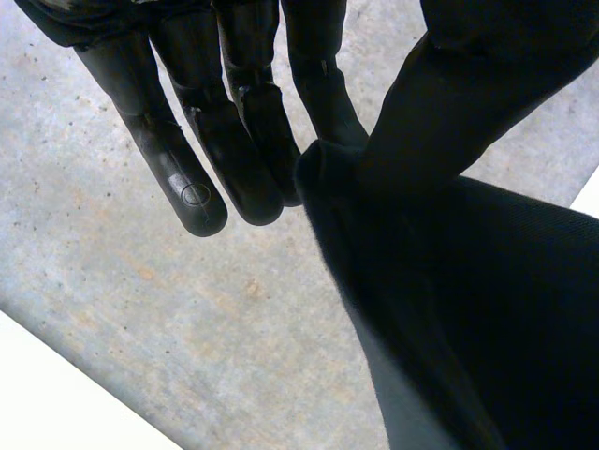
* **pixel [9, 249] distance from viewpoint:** 28.1 inches
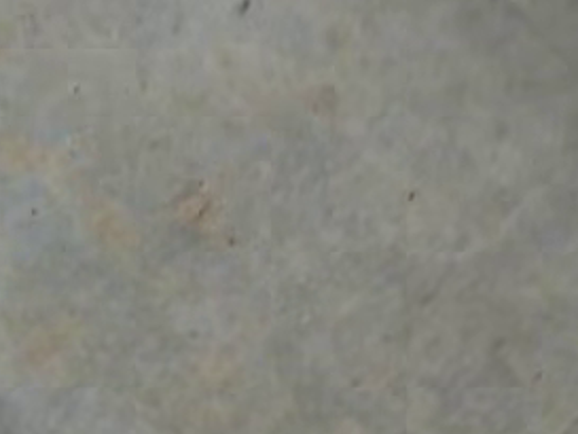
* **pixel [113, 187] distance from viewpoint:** 22.5 inches
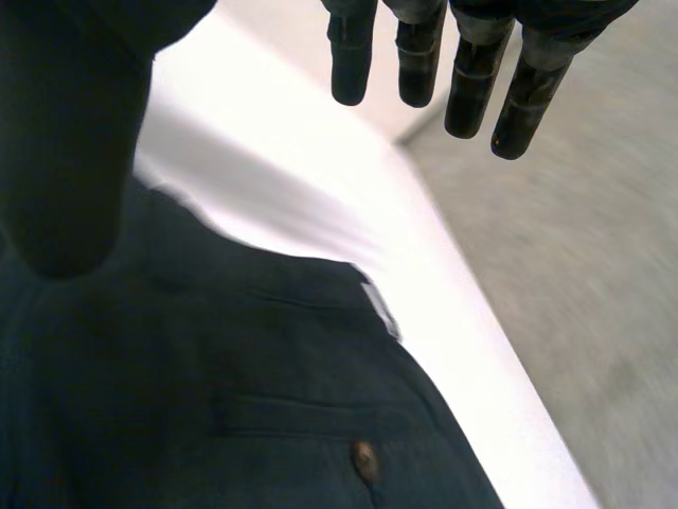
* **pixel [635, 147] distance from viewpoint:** 23.4 inches
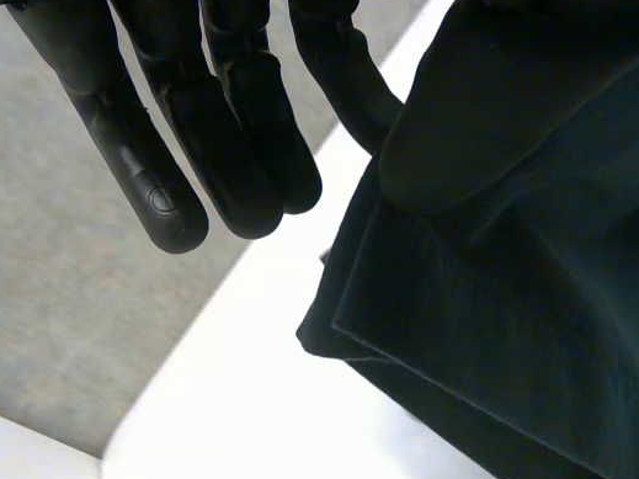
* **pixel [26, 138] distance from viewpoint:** 26.4 inches
